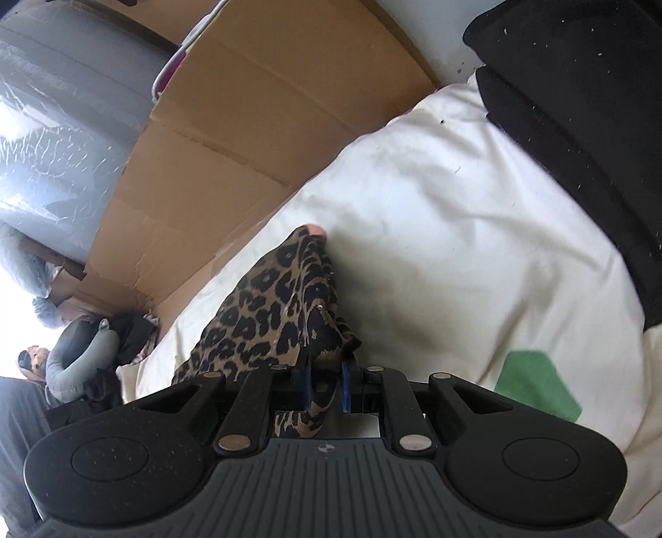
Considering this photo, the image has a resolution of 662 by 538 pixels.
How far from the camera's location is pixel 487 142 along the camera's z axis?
17.8 cm

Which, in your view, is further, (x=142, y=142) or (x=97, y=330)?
(x=97, y=330)

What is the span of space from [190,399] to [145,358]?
598 millimetres

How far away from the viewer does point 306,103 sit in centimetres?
26.7

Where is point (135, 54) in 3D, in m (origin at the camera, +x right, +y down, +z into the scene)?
(-0.336, -0.388, 0.332)

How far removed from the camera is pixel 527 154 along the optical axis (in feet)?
0.499

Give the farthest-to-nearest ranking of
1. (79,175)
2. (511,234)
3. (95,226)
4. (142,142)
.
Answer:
(95,226)
(79,175)
(142,142)
(511,234)

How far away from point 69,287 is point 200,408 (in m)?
0.781

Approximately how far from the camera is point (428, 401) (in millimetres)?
83

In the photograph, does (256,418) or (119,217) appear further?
(119,217)

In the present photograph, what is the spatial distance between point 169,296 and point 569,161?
2.313ft

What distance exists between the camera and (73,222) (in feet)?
1.451

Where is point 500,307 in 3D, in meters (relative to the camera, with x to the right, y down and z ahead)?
(0.085, 0.012, 0.144)

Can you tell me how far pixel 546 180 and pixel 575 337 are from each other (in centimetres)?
8.9

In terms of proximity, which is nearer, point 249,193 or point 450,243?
point 450,243

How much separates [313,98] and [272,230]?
15.7 centimetres

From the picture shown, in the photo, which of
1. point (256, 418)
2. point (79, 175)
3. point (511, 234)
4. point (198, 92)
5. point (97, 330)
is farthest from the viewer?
point (97, 330)

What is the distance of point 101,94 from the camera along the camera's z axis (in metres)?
0.309

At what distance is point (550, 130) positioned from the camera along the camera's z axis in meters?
0.134

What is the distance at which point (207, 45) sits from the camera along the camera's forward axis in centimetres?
19.1

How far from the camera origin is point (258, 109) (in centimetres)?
26.6

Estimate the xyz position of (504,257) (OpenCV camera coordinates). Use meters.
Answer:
(0.093, -0.015, 0.151)

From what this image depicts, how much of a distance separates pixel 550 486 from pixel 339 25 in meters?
0.301
